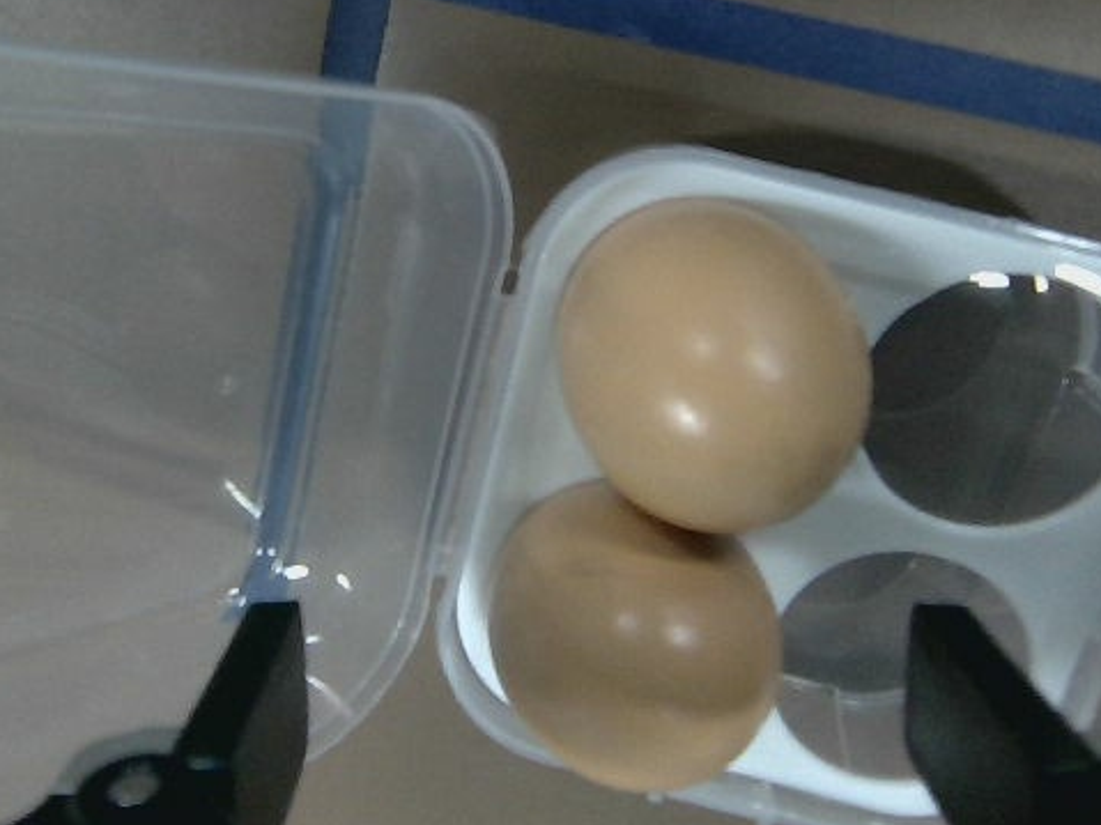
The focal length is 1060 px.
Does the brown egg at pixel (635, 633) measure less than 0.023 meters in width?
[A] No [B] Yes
A

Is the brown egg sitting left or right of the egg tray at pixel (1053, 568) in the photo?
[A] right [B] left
B

